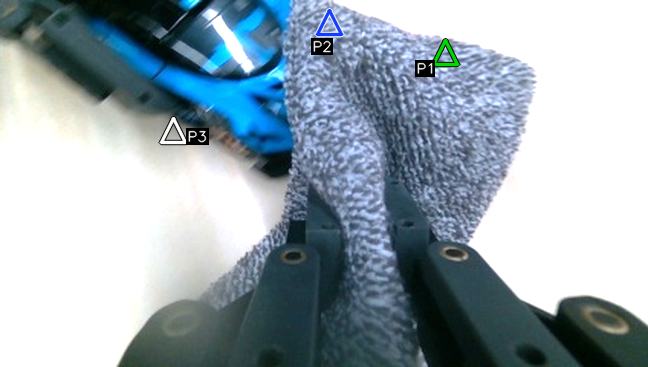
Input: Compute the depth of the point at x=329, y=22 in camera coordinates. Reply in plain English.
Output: The distance from the camera to the point at x=329, y=22 is 0.093 m.
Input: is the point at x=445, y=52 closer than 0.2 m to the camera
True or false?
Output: true
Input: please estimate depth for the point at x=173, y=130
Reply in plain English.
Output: The distance between the camera and the point at x=173, y=130 comes out to 0.134 m.
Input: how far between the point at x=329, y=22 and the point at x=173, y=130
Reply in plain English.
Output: The actual distance between the point at x=329, y=22 and the point at x=173, y=130 is close to 0.078 m.
